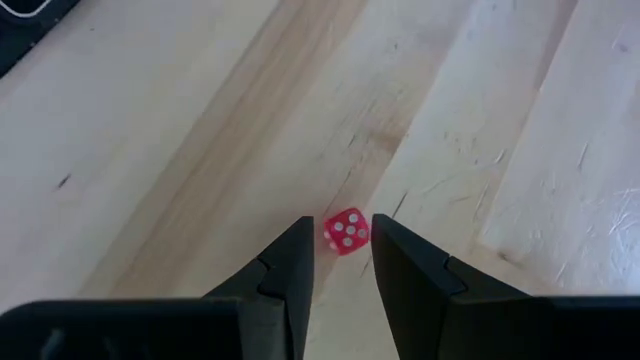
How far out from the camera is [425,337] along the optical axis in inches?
2.84

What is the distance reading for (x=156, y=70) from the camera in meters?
0.13

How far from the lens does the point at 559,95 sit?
0.503ft

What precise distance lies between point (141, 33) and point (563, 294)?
7.91 inches

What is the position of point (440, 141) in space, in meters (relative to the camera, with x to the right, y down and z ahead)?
(0.053, -0.016, 0.139)

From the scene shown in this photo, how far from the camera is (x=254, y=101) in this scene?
0.429ft

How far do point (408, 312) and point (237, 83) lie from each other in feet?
0.34

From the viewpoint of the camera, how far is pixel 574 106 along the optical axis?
0.502 feet

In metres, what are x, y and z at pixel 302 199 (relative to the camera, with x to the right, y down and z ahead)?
(-0.006, 0.008, 0.125)

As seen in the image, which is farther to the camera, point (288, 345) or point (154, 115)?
point (154, 115)

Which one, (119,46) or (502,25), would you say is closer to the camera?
(119,46)

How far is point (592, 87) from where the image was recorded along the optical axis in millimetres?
157

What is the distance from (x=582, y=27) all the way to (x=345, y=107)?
135 mm

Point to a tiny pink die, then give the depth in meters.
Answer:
[346,232], 0.115 meters

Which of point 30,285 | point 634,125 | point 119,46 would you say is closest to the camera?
point 30,285

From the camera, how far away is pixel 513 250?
133 millimetres

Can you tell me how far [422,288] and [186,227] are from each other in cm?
8.4

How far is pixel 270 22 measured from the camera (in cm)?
14.0
